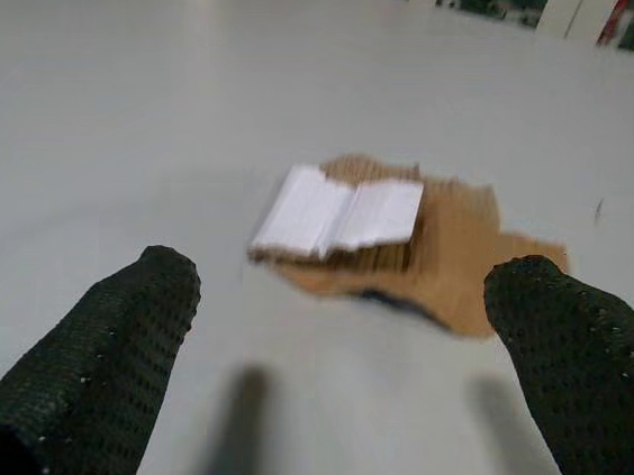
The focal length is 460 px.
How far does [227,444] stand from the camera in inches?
4.76

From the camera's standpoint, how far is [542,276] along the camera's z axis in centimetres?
8.6

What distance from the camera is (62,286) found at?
0.154 meters

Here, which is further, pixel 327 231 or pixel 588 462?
pixel 327 231

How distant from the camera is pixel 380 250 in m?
0.177

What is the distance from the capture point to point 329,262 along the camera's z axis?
179 millimetres

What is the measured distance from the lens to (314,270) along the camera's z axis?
176 mm

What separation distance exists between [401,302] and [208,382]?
0.075 metres

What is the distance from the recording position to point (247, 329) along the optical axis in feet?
0.496

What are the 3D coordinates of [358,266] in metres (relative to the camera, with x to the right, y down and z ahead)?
(0.016, 0.011, 0.176)

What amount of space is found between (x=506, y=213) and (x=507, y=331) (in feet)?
0.475

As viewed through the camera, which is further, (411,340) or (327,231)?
(327,231)

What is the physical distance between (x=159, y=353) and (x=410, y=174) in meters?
0.178

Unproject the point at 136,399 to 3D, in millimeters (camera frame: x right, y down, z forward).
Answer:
(-28, 25, 71)

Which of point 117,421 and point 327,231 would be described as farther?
point 327,231

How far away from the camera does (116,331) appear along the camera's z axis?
6.6 centimetres

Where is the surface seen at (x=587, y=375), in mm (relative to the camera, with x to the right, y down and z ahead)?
(42, 21, 71)

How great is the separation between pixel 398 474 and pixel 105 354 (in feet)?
0.292

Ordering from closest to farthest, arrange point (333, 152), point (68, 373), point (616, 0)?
point (68, 373)
point (333, 152)
point (616, 0)

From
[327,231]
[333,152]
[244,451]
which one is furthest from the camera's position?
[333,152]

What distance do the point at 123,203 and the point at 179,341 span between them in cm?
12.1

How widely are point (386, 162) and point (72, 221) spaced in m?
0.155

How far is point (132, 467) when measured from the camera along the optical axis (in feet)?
0.232
